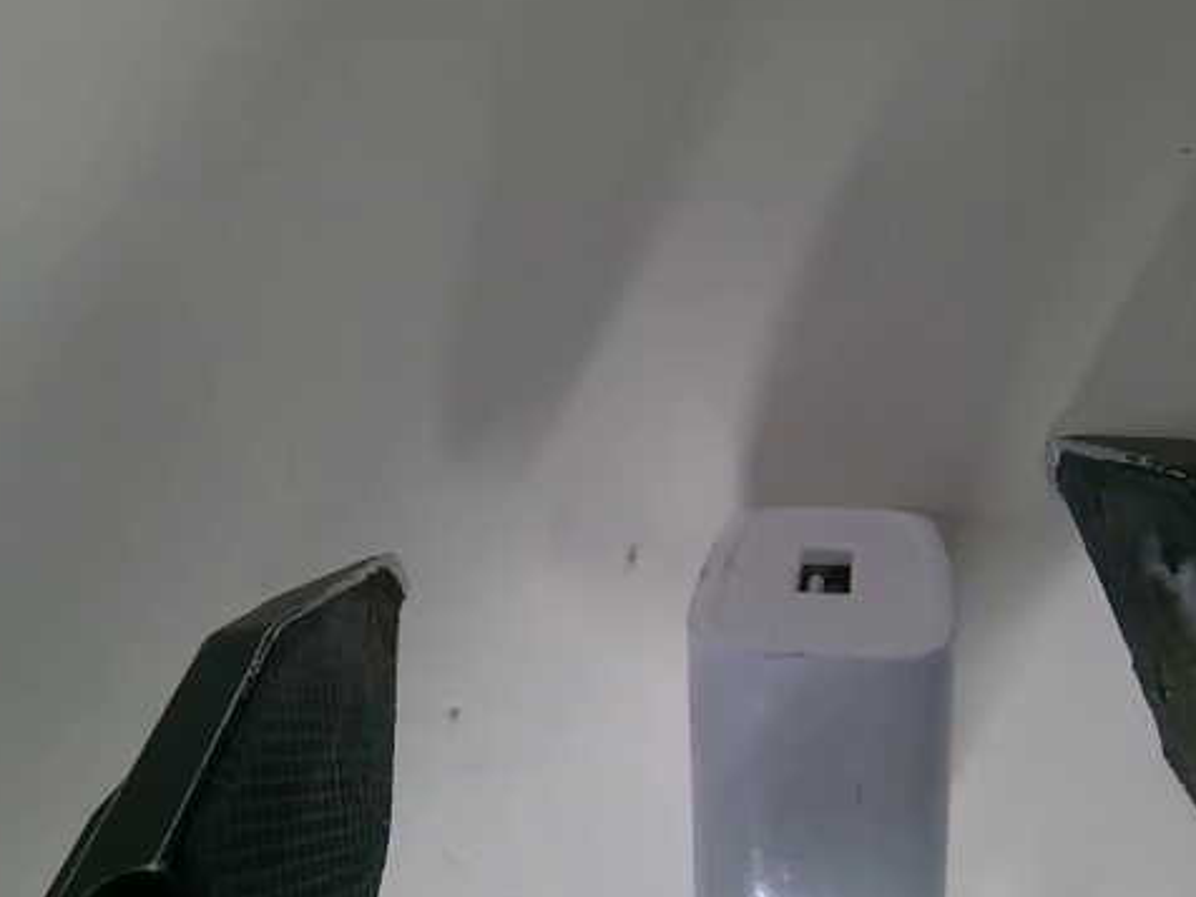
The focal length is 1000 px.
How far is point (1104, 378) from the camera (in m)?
0.102
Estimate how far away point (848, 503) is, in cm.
11.1
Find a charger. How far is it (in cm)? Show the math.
Location: (825, 760)
Edge pixels: (692, 753), (948, 753)
Span in pixels = 948 - 692 = 256 px
Real span ~ 2.2 cm
Distance = focal length * real span / span in pixels = 1000 * 2.2 / 256 = 8.6 cm
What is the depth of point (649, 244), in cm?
10.8
